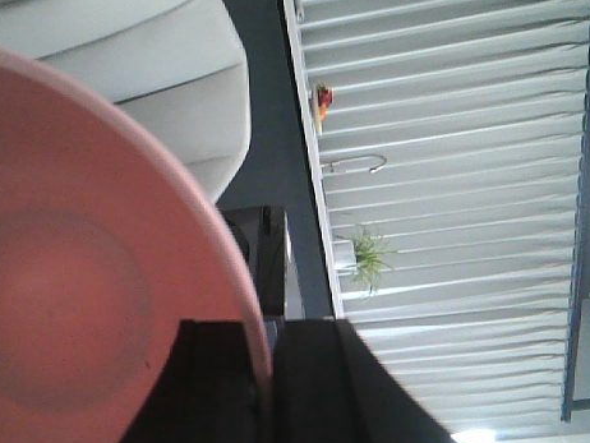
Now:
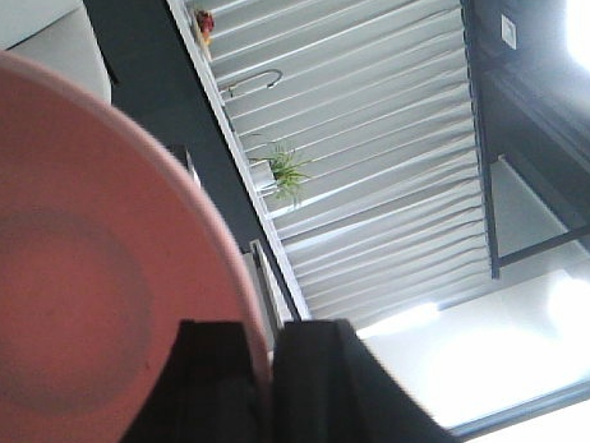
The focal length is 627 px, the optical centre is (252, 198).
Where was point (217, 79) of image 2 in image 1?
[322, 153]
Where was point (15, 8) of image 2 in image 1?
[189, 52]
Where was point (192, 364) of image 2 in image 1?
on the gripper
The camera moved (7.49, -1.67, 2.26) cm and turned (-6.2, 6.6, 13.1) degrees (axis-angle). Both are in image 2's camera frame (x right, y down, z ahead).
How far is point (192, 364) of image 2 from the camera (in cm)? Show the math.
Match in image 1: it moves with the camera, so can't triangulate
Depth by eye ≈ 10.3 cm
